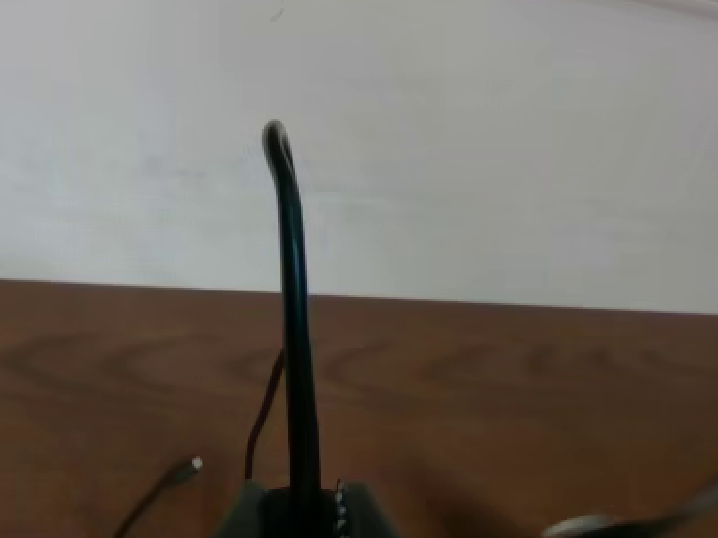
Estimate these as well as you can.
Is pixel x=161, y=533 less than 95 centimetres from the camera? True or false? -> True.
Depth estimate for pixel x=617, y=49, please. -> 57.0 centimetres.
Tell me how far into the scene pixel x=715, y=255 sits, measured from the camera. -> 79.2 centimetres.
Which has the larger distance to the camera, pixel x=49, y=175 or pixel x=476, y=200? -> Pixel x=476, y=200.
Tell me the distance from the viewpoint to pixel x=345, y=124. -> 55.6 centimetres.
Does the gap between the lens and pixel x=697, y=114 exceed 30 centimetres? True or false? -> True.
